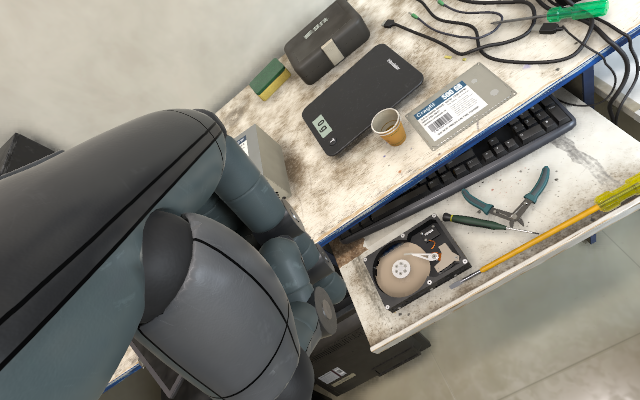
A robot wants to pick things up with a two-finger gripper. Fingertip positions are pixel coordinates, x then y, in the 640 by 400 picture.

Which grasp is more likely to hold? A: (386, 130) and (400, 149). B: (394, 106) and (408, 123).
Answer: A

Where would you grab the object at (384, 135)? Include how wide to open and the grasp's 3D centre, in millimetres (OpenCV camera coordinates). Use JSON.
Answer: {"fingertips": [[380, 150], [413, 127]], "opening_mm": 63, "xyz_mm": [126, -100, 615]}

